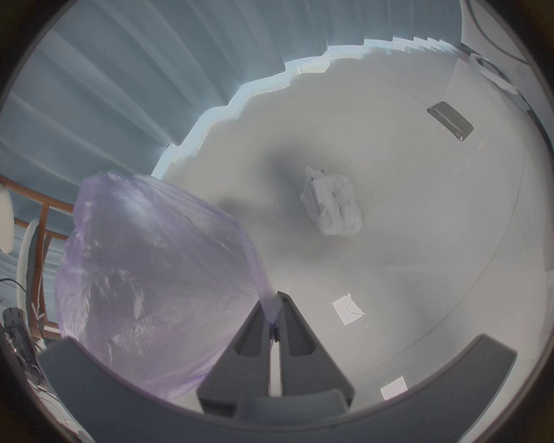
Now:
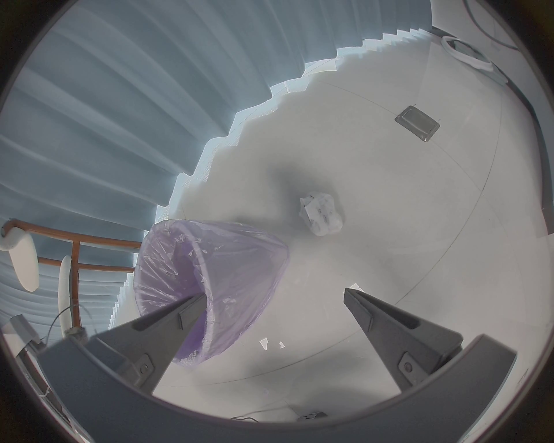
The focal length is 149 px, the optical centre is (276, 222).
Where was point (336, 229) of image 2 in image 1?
[353, 229]
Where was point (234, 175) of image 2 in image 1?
[226, 149]
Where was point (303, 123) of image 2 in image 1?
[319, 99]
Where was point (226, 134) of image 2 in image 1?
[226, 105]
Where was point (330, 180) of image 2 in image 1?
[347, 163]
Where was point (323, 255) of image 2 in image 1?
[327, 264]
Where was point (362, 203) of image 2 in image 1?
[389, 199]
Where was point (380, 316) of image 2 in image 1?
on the gripper
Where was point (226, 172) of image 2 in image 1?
[218, 145]
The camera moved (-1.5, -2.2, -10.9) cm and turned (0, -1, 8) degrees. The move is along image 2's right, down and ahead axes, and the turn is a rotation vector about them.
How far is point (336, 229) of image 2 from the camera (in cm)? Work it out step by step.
Match in image 1: (353, 229)
Lens distortion: small
With the camera's turn undone = (353, 229) rotated by (0, 1, -8) degrees = (357, 218)
Shift in x = 357 - 336 = 21 px
Pixels from centre = 357 - 276 = 81 px
Depth = (focal length × move right - pixels from centre × move ahead) / shift = (149 × (-1.5) - 81 × (-10.9)) / 21 = (-223.5 - (-882.9)) / 21 = 659.4 / 21 = 31.4 cm
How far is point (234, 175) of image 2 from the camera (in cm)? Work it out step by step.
Match in image 1: (226, 149)
Lens distortion: too large to triangulate
Depth by eye ≈ 50.1 cm
